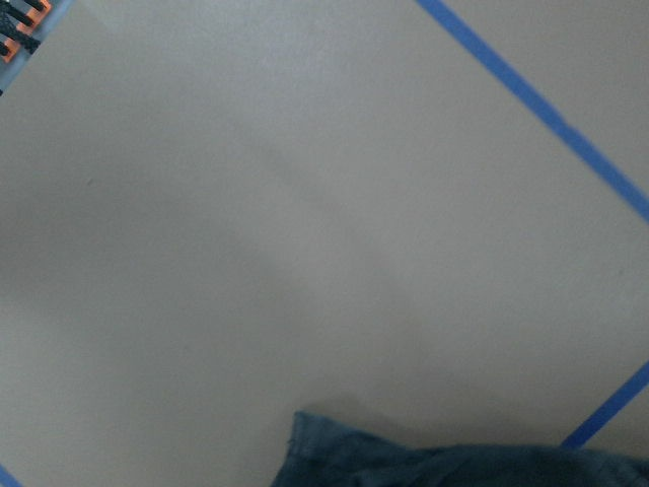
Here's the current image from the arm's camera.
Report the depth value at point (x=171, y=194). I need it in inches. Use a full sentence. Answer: Point (x=171, y=194) lies at roughly 11.3 inches from the camera.
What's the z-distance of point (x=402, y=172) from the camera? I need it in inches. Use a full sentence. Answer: The distance from the camera to point (x=402, y=172) is 10.9 inches.
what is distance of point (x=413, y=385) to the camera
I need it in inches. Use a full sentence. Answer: Looking through the camera, point (x=413, y=385) is about 10.9 inches away.
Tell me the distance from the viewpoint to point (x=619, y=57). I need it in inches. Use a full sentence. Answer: From where the picture was taken, point (x=619, y=57) is about 10.4 inches away.
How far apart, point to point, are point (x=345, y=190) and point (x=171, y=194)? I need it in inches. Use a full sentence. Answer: The real-world distance between point (x=345, y=190) and point (x=171, y=194) is approximately 4.2 inches.
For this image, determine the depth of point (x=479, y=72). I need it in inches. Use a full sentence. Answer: The camera sees point (x=479, y=72) at a depth of 10.7 inches.
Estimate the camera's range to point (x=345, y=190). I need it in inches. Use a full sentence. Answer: The camera is separated from point (x=345, y=190) by 11.0 inches.
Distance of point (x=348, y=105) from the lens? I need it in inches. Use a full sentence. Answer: From the lens, point (x=348, y=105) is about 10.9 inches away.
